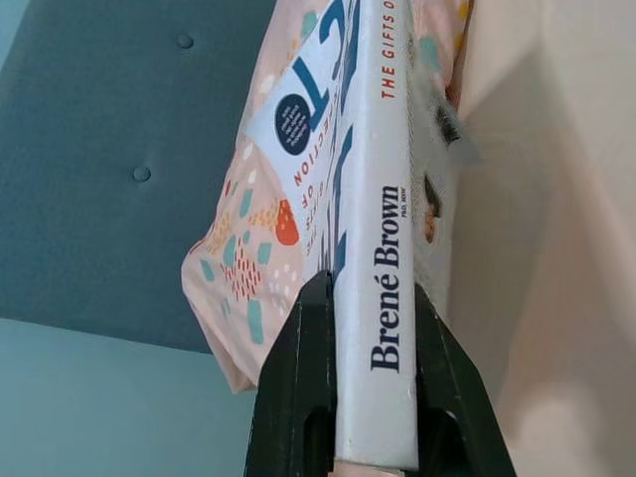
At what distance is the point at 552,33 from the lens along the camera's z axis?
0.244 metres

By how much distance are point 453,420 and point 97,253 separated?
1.845ft

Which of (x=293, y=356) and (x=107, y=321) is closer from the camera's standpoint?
(x=293, y=356)

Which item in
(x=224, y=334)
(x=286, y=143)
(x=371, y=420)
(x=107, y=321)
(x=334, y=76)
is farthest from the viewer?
(x=107, y=321)

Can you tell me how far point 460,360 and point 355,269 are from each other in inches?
0.98

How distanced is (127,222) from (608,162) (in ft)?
1.753

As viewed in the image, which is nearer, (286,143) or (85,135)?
(286,143)

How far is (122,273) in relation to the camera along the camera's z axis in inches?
21.10

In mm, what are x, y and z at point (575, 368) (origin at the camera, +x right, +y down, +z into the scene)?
(118, 62, 184)

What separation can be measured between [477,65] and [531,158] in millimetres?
118

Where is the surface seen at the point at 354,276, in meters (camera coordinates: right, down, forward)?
(0.007, 0.008, 0.074)

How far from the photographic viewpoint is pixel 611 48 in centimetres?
20.3

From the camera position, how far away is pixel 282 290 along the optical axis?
1.001ft

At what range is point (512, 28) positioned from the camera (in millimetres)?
283

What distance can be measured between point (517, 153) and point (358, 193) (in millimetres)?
203

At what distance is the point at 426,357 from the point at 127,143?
58.7 cm

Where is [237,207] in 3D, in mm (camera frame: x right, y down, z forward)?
(-77, -25, 385)

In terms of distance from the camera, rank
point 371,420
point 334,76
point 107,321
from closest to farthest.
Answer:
point 371,420 → point 334,76 → point 107,321

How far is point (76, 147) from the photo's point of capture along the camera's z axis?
0.543m

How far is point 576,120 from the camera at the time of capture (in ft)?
0.689

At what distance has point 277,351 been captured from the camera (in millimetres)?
74

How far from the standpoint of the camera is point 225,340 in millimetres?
436
